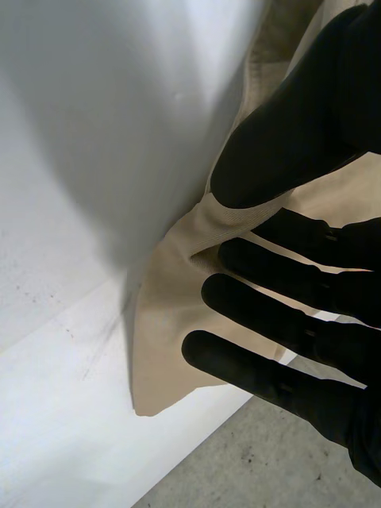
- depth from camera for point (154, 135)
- The image puts point (154, 135) at a depth of 5.9 inches.
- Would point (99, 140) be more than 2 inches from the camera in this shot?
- yep
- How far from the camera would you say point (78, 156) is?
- The range from the camera to point (78, 156) is 5.3 inches.
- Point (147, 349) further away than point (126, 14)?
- yep
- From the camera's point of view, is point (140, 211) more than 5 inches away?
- yep
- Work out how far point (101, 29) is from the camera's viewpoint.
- Point (101, 29) sits 4.6 inches from the camera.
